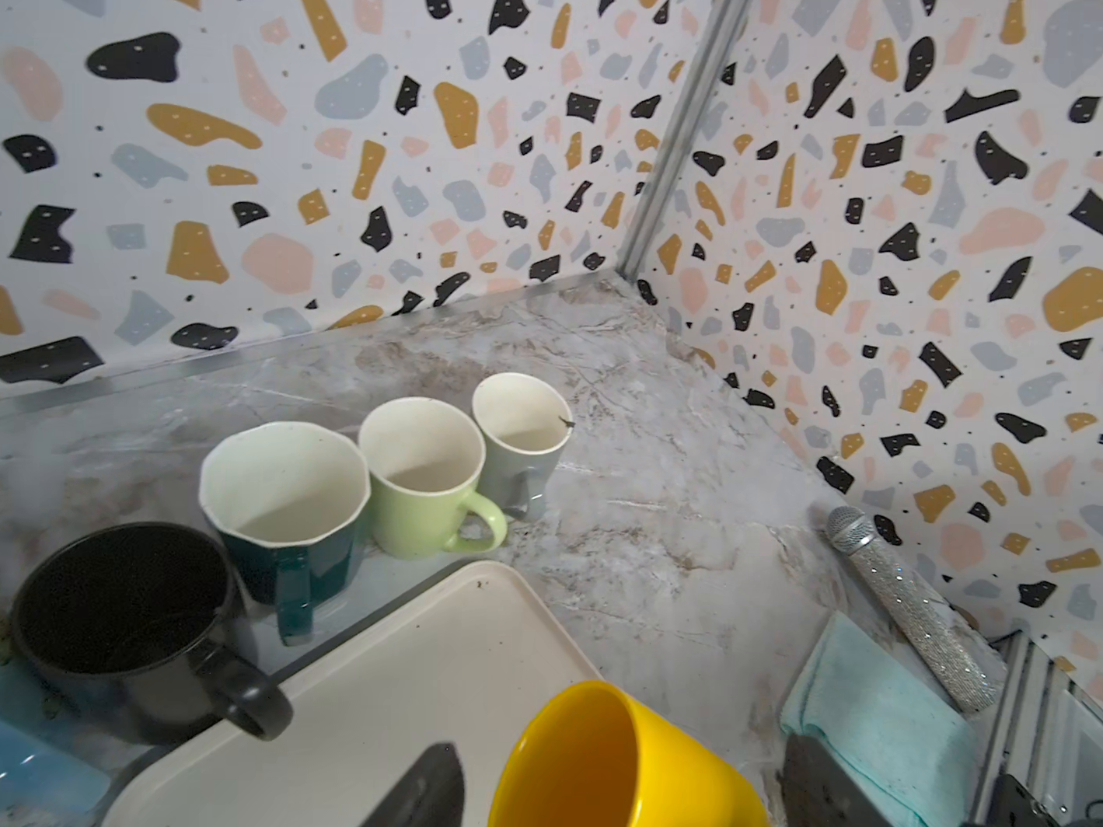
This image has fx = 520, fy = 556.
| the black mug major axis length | 11.8cm. |
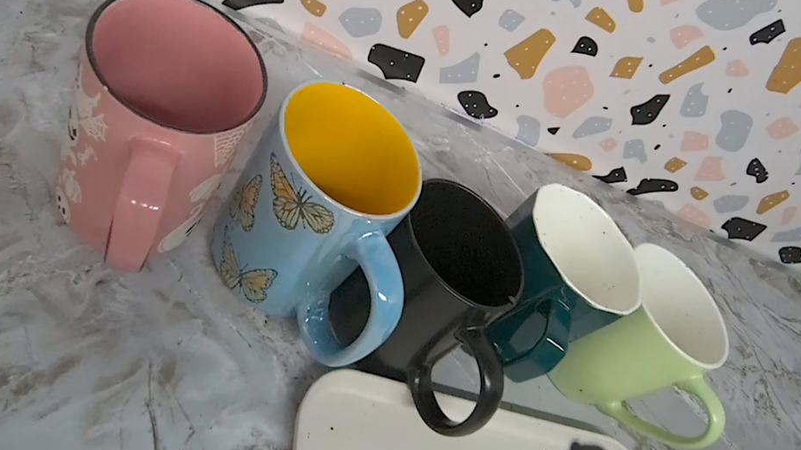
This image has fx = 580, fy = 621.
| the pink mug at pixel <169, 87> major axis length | 13.4cm. |
